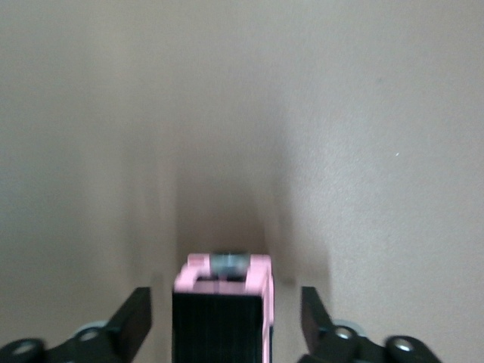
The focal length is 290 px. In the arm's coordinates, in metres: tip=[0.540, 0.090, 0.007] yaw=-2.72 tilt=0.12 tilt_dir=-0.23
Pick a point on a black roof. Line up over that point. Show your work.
Black roof: pixel (219, 327)
Spot straight below the gripper: (225, 295)
Error right in the picture ~ 0.004 m
Error up in the picture ~ 0.002 m
Picture right, in the arm's axes = (cos(yaw), sin(yaw)) = (cos(-2.72), sin(-2.72)) = (-0.912, -0.409)
Picture up, in the arm's axes = (-sin(yaw), cos(yaw)) = (0.409, -0.912)
Move = error right * picture right + error up * picture up = 0.004 * (-0.912, -0.409) + 0.002 * (0.409, -0.912) = (-0.003, -0.003) m
Goal = tip + move = (0.540, 0.090) + (-0.003, -0.003) = (0.537, 0.087) m
Distance to move = sqrt((-0.003)**2 + (-0.003)**2) = 0.004 m
Already lined up (within 0.02 m)? 0.004 < 0.02, so yes
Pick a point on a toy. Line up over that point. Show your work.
Toy: pixel (224, 305)
Spot straight below the gripper: (225, 295)
Error right in the picture ~ 0.006 m
Error up in the picture ~ 0.011 m, ignoring height (the point only appears below the landing spot because of the viewpoint)
Picture right, in the arm's axes = (cos(yaw), sin(yaw)) = (cos(-2.72), sin(-2.72)) = (-0.912, -0.409)
Picture up, in the arm's axes = (-sin(yaw), cos(yaw)) = (0.409, -0.912)
Move = error right * picture right + error up * picture up = 0.006 * (-0.912, -0.409) + 0.011 * (0.409, -0.912) = (-0.001, -0.012) m
Goal = tip + move = (0.540, 0.090) + (-0.001, -0.012) = (0.539, 0.078) m
Distance to move = sqrt((-0.001)**2 + (-0.012)**2) = 0.012 m
Already lined up (within 0.02 m)? 0.012 < 0.02, so yes
